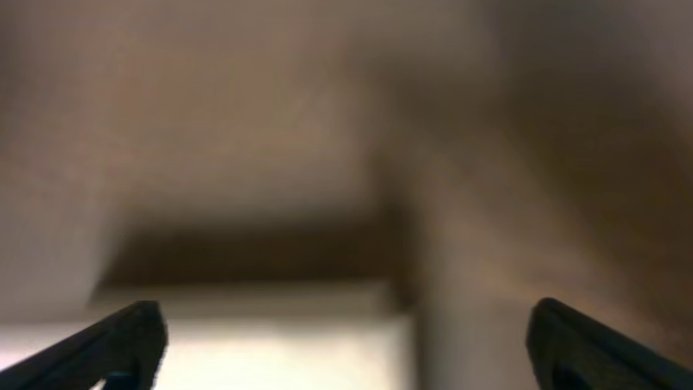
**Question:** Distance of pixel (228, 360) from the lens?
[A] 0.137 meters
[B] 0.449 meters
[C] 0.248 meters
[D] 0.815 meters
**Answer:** C

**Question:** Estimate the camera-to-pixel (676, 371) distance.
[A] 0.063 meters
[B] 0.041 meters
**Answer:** A

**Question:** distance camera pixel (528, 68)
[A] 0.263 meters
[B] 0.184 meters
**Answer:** A

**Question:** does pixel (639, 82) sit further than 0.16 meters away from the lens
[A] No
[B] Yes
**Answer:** B

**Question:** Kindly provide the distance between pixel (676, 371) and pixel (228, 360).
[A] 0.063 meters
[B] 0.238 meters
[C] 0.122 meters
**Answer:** B

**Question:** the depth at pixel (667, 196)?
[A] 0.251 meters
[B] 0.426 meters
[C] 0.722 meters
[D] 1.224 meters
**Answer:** A

